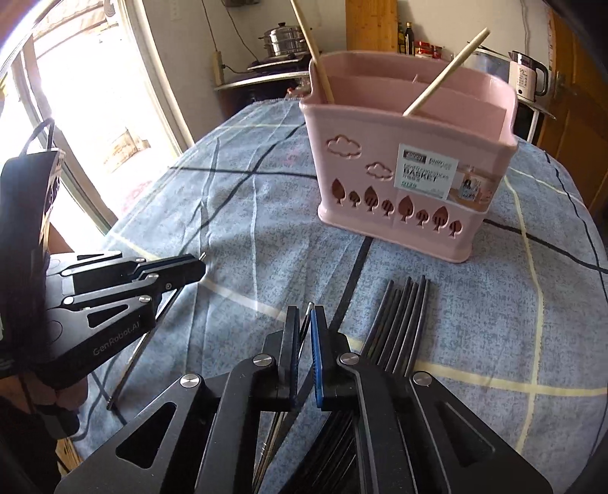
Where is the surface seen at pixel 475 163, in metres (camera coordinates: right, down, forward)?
(0.101, -0.053, 0.100)

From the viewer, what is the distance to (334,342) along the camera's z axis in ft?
0.306

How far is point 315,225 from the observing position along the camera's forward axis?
0.210 m

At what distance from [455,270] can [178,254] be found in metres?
0.255

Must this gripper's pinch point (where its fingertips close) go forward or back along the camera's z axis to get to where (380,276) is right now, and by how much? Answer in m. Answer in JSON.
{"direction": "forward", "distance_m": 0.038}

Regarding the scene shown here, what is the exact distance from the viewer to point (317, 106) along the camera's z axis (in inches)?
5.00

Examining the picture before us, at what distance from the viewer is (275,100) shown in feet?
1.574

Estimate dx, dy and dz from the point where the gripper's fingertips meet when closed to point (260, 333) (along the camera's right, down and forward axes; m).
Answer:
(-0.031, 0.018, 0.027)

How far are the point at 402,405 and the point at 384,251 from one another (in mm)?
136

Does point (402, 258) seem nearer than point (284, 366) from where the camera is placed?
No

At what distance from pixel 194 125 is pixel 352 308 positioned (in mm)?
1394

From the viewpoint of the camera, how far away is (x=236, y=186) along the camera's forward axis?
269 millimetres

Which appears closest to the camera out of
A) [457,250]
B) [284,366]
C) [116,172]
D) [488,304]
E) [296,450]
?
[284,366]

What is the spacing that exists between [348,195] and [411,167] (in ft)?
0.201

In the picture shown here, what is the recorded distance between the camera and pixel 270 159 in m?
0.292

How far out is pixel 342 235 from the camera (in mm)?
199

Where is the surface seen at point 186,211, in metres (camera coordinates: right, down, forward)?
(-0.144, -0.055, 0.261)

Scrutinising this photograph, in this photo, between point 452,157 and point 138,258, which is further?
point 138,258

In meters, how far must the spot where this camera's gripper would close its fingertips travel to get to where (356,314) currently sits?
0.044

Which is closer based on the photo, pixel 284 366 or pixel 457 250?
pixel 284 366

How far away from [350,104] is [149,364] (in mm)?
266

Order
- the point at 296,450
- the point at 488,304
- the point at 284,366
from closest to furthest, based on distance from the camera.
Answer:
the point at 284,366, the point at 296,450, the point at 488,304

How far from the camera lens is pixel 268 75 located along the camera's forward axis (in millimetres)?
929

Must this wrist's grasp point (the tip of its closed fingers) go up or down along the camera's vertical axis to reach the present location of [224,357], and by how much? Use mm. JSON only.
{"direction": "down", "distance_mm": 36}

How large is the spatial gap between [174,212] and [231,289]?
6.13 inches

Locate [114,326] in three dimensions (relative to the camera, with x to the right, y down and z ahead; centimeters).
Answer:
(-8.9, 3.4, 8.0)

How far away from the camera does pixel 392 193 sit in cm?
15.5
